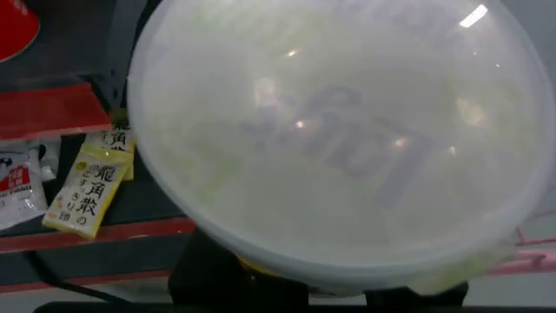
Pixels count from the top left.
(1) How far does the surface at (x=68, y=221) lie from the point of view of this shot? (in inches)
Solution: ~22.7 in
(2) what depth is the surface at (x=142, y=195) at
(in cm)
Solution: ~61.9 cm
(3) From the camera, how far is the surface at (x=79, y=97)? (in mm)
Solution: ~218 mm
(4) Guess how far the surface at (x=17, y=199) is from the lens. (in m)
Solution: ~0.600 m
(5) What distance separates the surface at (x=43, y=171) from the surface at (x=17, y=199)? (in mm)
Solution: ~71 mm
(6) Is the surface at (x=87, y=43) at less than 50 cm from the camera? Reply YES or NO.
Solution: YES
